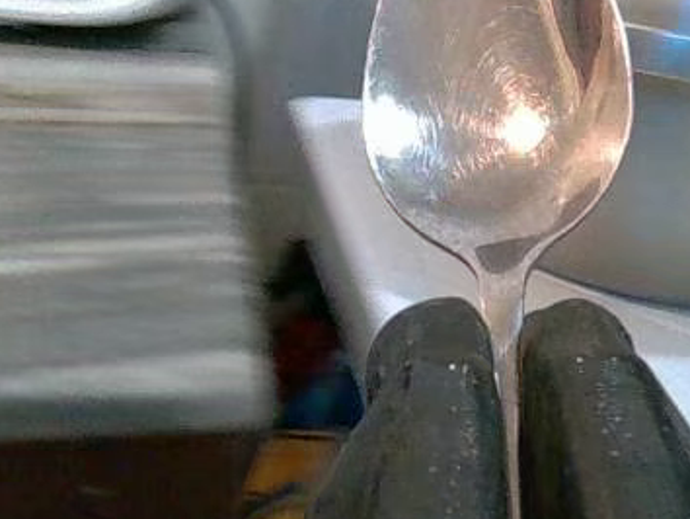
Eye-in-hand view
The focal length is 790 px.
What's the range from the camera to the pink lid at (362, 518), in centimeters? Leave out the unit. not in frame
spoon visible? yes
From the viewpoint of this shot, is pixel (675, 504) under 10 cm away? yes
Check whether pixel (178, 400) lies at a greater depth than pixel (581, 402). yes
